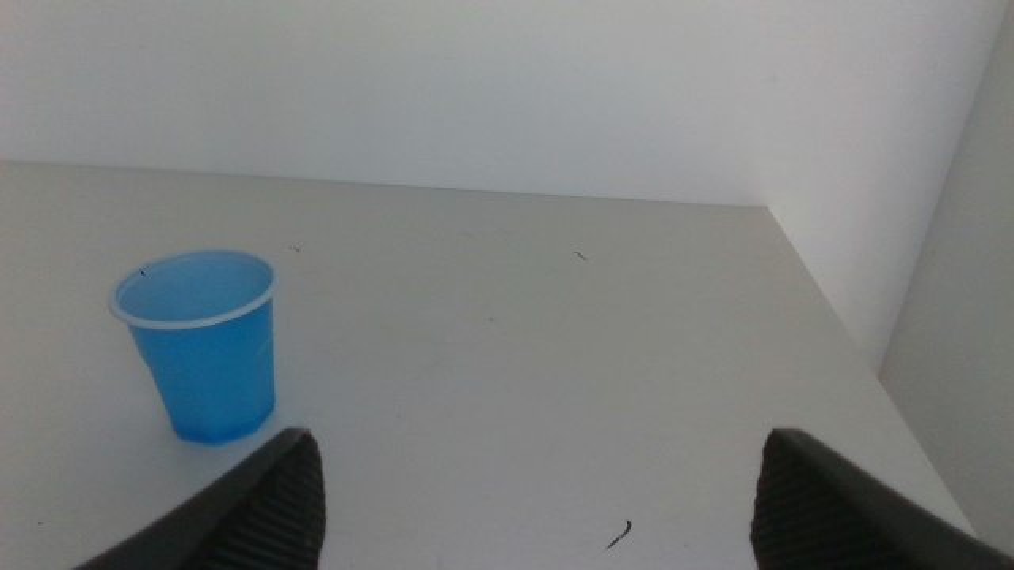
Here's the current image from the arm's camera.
At what distance from the camera does the cup at (x=192, y=301) appear?
The depth is 35.8 cm.

Longest visible extent of the cup at (x=192, y=301)?
I'd put the cup at (x=192, y=301) at 9.3 cm.

